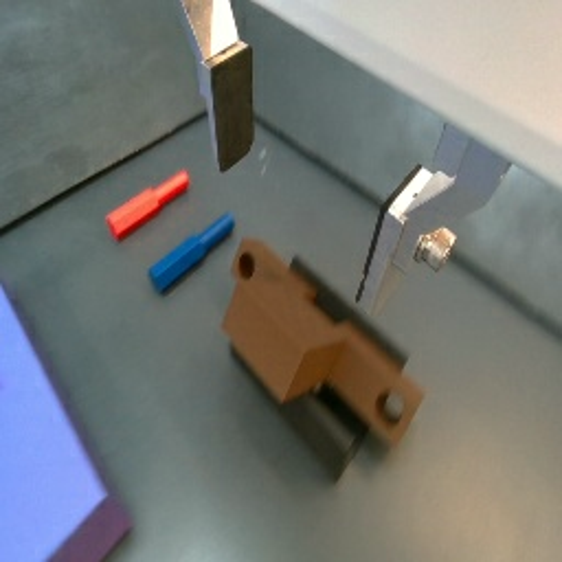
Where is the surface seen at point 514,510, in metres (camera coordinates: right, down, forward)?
(0.174, 0.123, 0.246)

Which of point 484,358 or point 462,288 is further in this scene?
point 462,288

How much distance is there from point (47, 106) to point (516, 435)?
0.544 metres

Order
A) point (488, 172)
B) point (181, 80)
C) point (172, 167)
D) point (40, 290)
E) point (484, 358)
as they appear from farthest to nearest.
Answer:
point (181, 80)
point (172, 167)
point (40, 290)
point (484, 358)
point (488, 172)

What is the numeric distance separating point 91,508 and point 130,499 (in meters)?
0.058

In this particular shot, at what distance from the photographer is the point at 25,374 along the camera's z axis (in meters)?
0.235

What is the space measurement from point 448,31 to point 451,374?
289 mm

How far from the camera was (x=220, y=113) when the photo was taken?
151 mm

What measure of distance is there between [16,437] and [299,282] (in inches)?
8.57

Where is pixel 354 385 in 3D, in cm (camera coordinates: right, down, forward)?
(6.0, 5.7, 25.6)

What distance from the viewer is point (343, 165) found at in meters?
0.441

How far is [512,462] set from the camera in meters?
0.264

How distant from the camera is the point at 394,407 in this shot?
0.286 metres

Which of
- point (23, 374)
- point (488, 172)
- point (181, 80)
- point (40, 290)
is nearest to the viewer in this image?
point (488, 172)

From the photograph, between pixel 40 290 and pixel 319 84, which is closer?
pixel 40 290

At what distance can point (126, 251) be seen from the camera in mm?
374

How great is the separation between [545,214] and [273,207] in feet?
0.919

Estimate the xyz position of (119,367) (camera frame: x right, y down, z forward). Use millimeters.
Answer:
(-136, 56, 301)

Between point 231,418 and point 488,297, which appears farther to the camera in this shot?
point 488,297

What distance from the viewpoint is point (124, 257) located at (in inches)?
14.52

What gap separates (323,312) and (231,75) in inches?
7.51

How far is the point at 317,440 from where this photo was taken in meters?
0.246

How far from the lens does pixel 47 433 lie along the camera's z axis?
21.4cm
